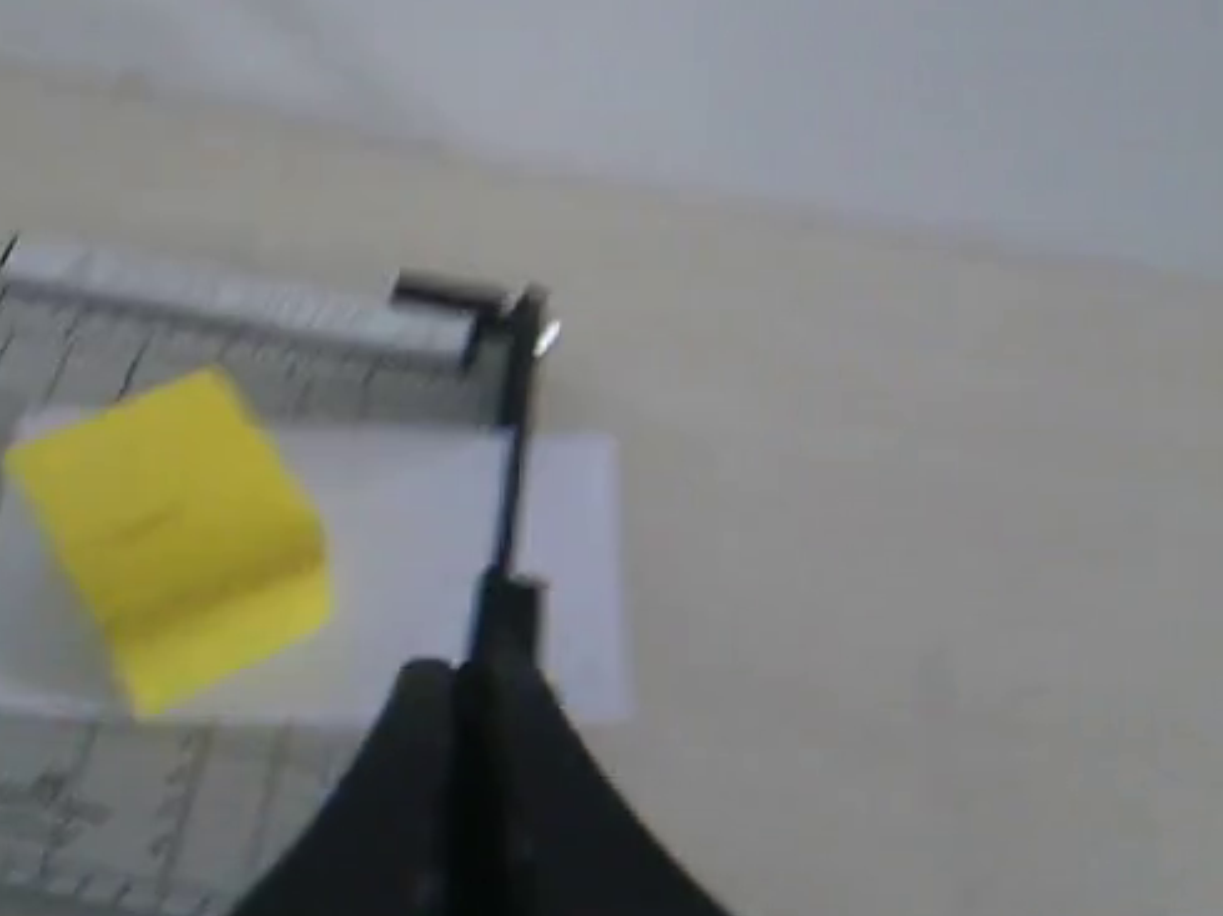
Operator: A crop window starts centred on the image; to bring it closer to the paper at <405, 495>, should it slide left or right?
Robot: left
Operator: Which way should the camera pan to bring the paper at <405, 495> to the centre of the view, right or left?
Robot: left
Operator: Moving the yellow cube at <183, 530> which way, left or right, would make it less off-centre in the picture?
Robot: right
